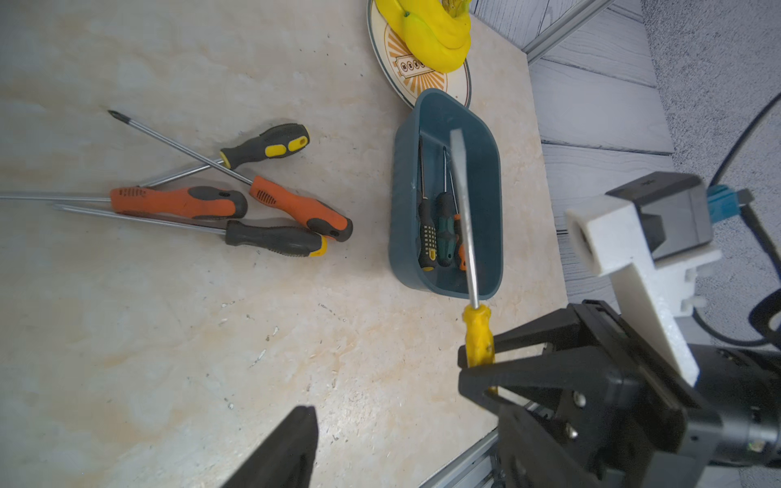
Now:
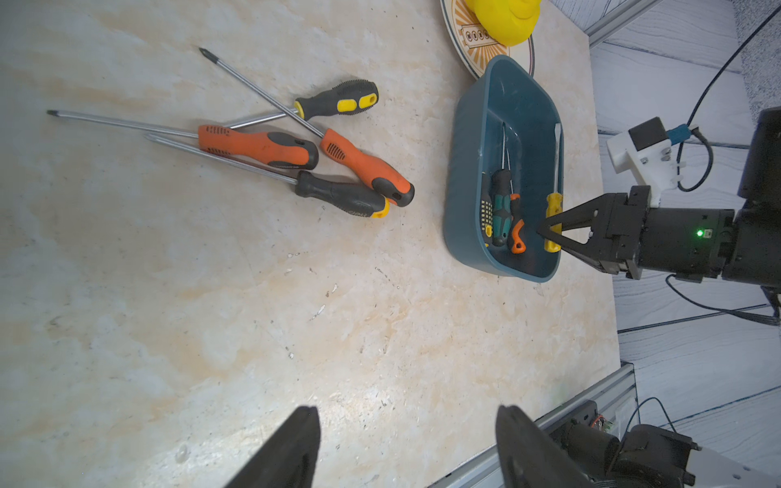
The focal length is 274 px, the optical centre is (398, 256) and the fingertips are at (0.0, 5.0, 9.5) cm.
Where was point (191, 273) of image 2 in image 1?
[113, 338]
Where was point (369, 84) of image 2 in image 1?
[298, 127]
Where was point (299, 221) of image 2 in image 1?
[232, 269]
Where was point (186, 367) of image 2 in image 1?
[112, 436]
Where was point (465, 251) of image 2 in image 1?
[411, 277]
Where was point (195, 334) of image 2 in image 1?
[121, 401]
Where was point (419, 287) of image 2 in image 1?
[367, 317]
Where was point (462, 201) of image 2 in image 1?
[402, 231]
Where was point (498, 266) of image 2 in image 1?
[442, 291]
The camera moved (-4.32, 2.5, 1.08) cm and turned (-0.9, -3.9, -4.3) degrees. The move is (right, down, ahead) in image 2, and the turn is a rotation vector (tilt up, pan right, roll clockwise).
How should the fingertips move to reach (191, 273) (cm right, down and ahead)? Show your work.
Match in image 1: (113, 338)
Lens distortion: small
Without the rotation = (113, 338) rotated by (0.9, 3.9, 4.3) degrees = (146, 309)
Shift in x = 146 - 191 = -45 px
Pixels from centre = 146 - 398 = -252 px
Depth = (focal length * move right - pixels from centre * move ahead) / shift = (274 * (-4.32) - (-252) * 1.08) / (-45) = (-1183.68 - (-272.16)) / (-45) = -911.52 / (-45) = 20.3 cm
Right of the camera ≈ -15.4 cm
Down from the camera ≈ 1.1 cm
From the fingertips = (right, down, depth) - fingertips = (-15.4, 1.1, 20.3) - (0.0, 5.0, 9.5) = (-15.4, -3.9, 10.8) cm
Would closing now pinch that exact spot? no
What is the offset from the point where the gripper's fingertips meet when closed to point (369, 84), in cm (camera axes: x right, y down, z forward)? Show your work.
Match in image 1: (298, 127)
Lens distortion: small
Without the rotation = (298, 127) rotated by (0.9, 3.9, 4.3) degrees = (328, 118)
Shift in x = 328 - 369 = -41 px
Pixels from centre = 328 - 398 = -70 px
Depth = (focal length * move right - pixels from centre * move ahead) / shift = (274 * (-4.32) - (-70) * 1.08) / (-41) = (-1183.68 - (-75.6)) / (-41) = -1108.08 / (-41) = 27.0 cm
Right of the camera ≈ -2.8 cm
Down from the camera ≈ -15.9 cm
From the fingertips = (right, down, depth) - fingertips = (-2.8, -15.9, 27.0) - (0.0, 5.0, 9.5) = (-2.8, -20.9, 17.5) cm
Would closing now pinch that exact spot? no
